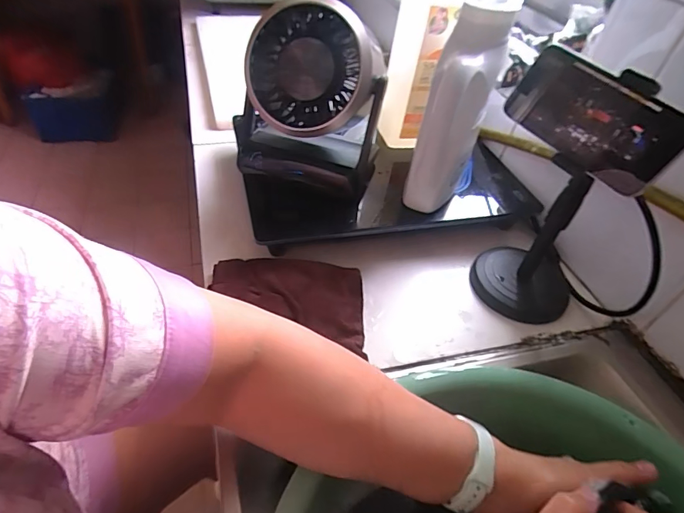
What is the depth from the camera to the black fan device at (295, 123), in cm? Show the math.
Opposite edges: (315, 0), (277, 253)
Actual size parallel to the image plane ≈ 31.9 cm
Size in the image = √((315 − 277)² + (253 − 0)²) = 256 px
Focal length ≈ 430 px
Distance from the camera = focal length × actual size ÷ size in the image = 430 × 31.9 ÷ 256 = 53.6 cm
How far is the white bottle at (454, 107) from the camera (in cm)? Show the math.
Opposite edges: (497, 6), (417, 212)
Actual size parallel to the image plane ≈ 24.5 cm
Size in the image = √((497 − 417)² + (212 − 6)²) = 221 px
Distance from the camera = focal length × actual size ÷ size in the image = 430 × 24.5 ÷ 221 = 47.7 cm
